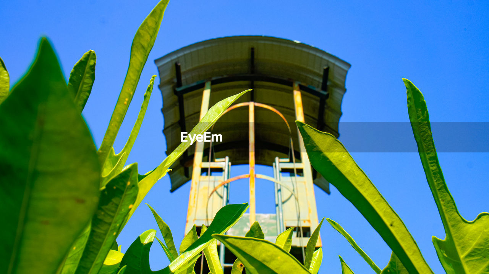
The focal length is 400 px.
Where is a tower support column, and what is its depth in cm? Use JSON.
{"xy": [197, 161], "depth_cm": 486.9}
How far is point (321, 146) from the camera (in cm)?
119.2
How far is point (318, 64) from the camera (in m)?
5.85
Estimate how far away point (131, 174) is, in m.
1.15
